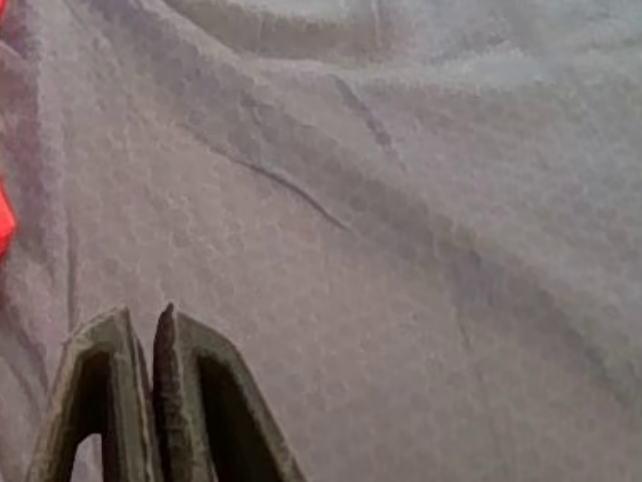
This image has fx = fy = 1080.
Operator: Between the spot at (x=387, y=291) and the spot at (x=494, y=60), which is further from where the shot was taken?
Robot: the spot at (x=494, y=60)
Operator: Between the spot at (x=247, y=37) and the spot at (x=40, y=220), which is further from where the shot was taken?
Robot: the spot at (x=247, y=37)
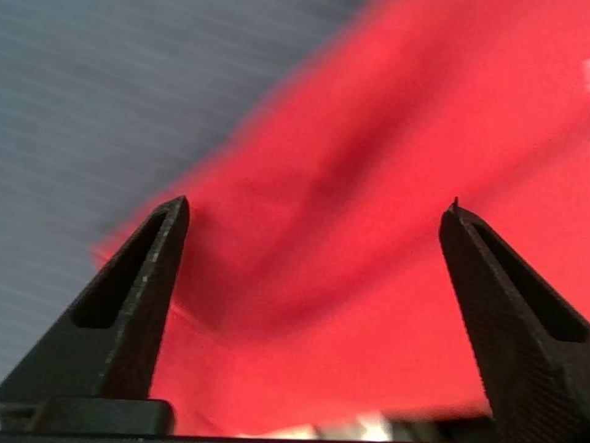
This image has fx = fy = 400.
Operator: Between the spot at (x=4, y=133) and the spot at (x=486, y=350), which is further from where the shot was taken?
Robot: the spot at (x=4, y=133)
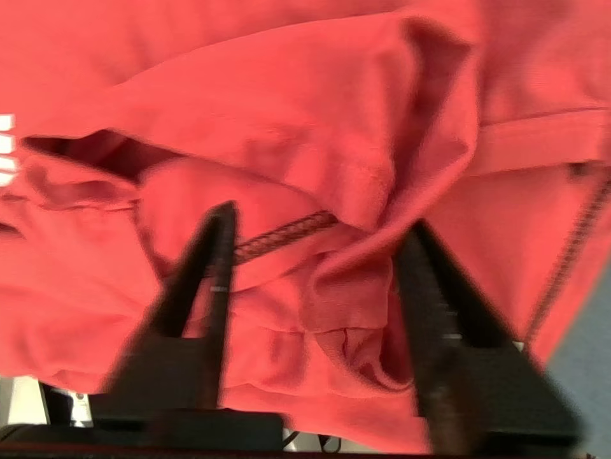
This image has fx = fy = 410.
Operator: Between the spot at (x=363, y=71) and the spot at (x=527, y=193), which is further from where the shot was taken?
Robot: the spot at (x=527, y=193)
